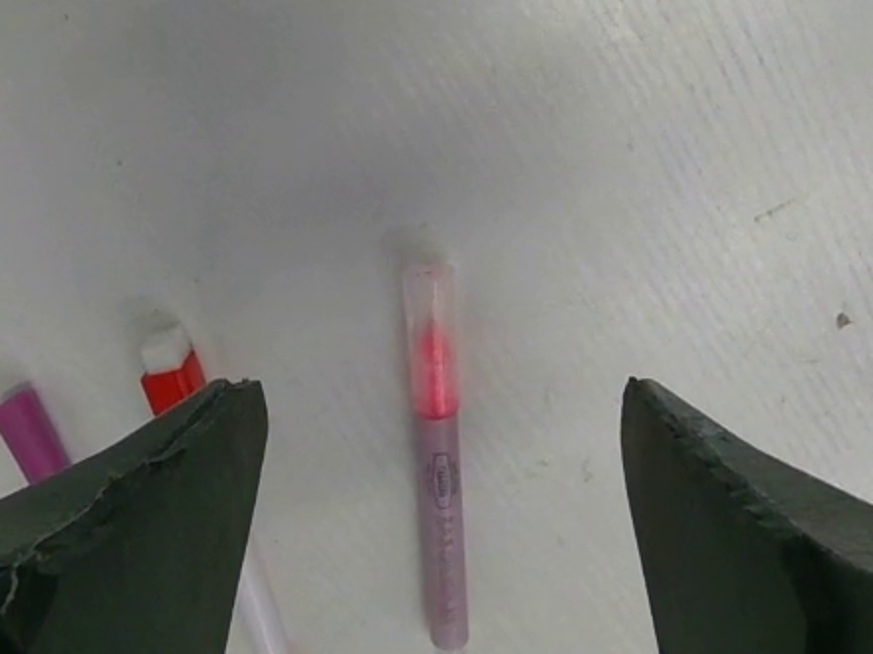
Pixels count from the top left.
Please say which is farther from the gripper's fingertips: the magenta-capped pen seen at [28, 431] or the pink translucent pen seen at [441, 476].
magenta-capped pen
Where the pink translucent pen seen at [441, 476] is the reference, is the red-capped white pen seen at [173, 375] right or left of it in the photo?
left
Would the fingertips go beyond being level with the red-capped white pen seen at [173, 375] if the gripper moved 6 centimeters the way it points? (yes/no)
Yes
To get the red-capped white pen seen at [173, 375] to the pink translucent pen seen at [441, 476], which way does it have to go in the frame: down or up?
down
